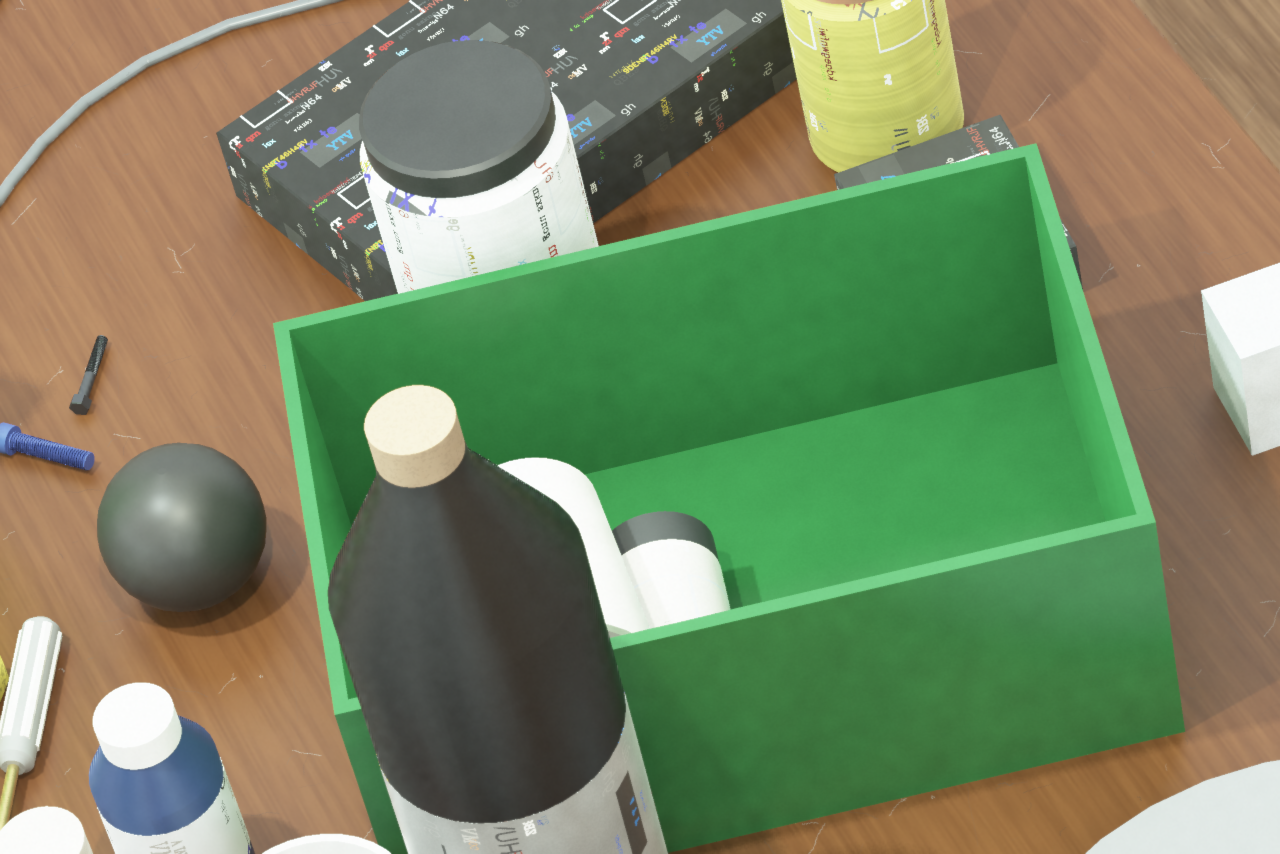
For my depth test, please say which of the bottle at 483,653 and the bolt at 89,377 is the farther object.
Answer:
bolt
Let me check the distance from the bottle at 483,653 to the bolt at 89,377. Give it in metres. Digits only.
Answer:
0.49
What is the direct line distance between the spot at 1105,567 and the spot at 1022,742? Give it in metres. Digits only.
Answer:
0.10
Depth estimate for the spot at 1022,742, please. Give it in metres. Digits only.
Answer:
1.89
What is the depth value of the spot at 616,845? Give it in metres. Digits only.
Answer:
1.76
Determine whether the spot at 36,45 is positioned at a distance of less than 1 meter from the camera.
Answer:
No
